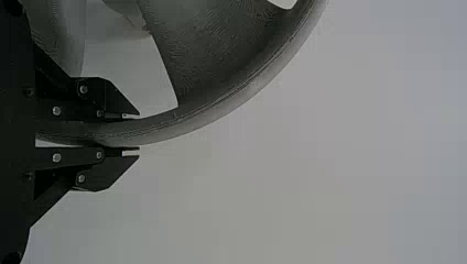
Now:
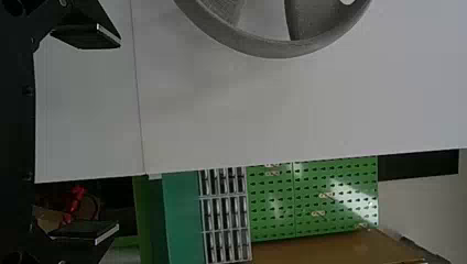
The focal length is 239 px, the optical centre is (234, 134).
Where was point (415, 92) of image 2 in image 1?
[374, 237]
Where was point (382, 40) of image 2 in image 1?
[326, 142]
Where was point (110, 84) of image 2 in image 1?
out of view
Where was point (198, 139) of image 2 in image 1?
out of view
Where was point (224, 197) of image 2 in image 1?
out of view
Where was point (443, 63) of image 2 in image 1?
[424, 195]
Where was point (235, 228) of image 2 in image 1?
out of view
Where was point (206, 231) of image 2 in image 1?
out of view
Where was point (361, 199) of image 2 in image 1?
out of view
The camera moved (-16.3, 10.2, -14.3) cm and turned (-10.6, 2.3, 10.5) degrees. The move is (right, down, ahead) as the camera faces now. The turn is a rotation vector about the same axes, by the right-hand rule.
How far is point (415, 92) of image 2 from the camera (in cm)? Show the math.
Same point in image 1: (374, 237)
Lens distortion: small
Without the rotation = (374, 237) rotated by (10.6, -2.3, -10.5) degrees = (366, 163)
Parallax in y = 163 - 92 = 71 px
Pixels from centre = 163 - 134 = 29 px
Depth = (focal length * move down - pixels from centre * move ahead) / parallax = (239 * 10.2 - 29 * (-14.3)) / 71 = (2437.8 - (-414.7)) / 71 = 2852.5 / 71 = 40.2 cm
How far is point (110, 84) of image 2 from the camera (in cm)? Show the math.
Same point in image 1: out of view, so can't triangulate
Depth by eye: about 35.5 cm
